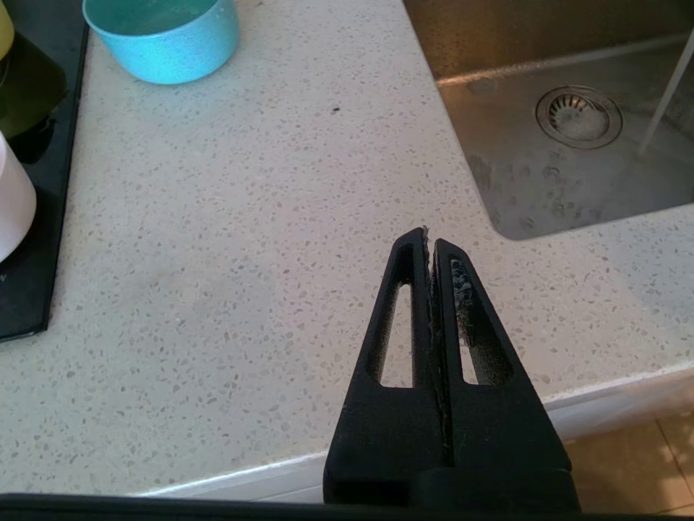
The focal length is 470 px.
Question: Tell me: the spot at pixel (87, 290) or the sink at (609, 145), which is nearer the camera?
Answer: The spot at pixel (87, 290).

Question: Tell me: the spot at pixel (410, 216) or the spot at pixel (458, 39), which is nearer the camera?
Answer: The spot at pixel (410, 216).

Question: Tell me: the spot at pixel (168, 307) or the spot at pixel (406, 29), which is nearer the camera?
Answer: The spot at pixel (168, 307).

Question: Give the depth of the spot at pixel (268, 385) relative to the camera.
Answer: 27.2 centimetres.

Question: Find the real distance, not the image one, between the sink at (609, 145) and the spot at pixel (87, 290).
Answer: 64.0 centimetres.

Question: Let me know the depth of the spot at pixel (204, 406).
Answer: 27.1 centimetres.

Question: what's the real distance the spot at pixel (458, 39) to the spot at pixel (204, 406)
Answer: 58.5 centimetres.

